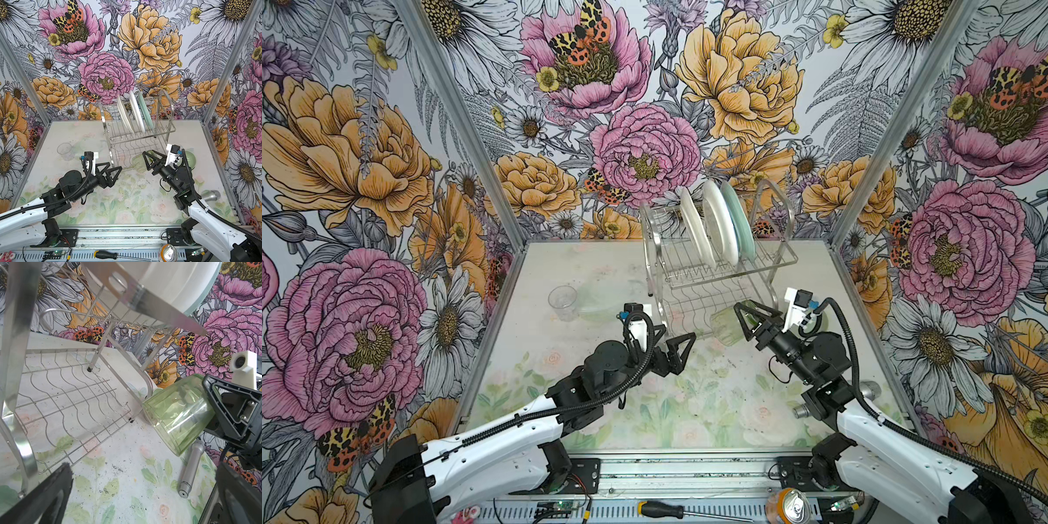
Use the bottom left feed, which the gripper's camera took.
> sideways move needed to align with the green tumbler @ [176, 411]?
right by 4.1 cm
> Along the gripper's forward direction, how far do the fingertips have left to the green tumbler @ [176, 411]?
roughly 8.6 cm
